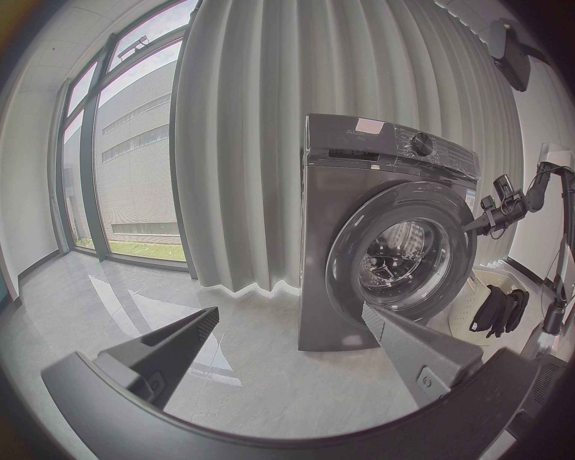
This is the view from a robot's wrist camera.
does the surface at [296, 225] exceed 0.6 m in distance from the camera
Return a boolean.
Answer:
true
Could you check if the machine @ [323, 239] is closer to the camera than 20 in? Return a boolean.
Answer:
true
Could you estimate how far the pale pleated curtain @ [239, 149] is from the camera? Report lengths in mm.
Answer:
It's about 714 mm away.
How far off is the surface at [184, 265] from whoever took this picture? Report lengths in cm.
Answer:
Roughly 114.7 cm.
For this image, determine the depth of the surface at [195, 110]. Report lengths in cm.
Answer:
Close to 62.2 cm.
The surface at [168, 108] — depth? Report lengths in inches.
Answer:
Close to 29.7 in.
